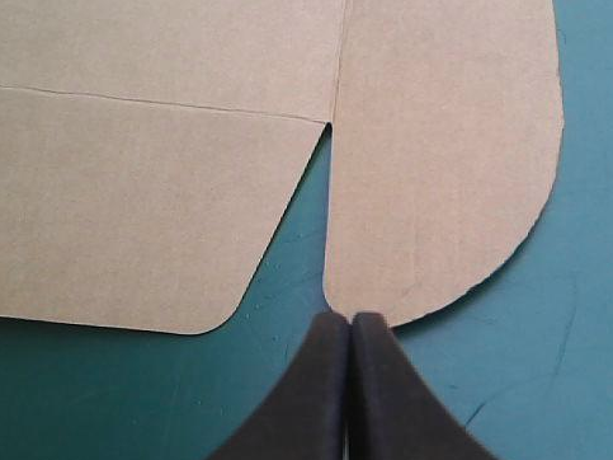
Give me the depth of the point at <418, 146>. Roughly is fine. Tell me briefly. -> Depth: 255 millimetres.
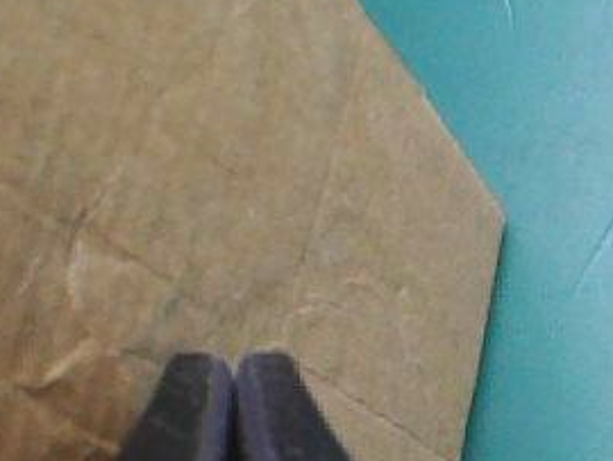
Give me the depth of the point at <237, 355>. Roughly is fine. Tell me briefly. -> Depth: 143 millimetres.
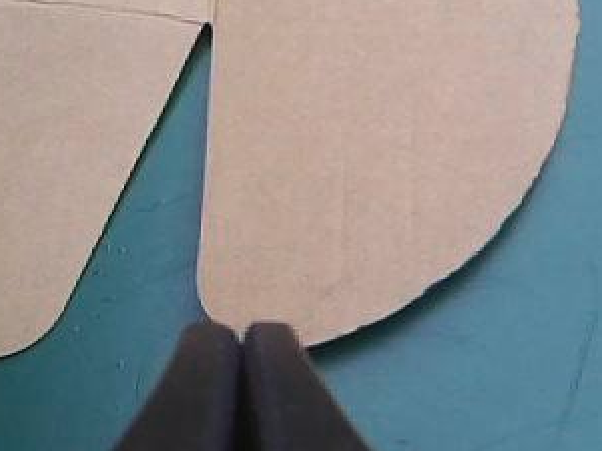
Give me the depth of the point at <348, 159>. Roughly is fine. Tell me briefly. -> Depth: 247 millimetres.
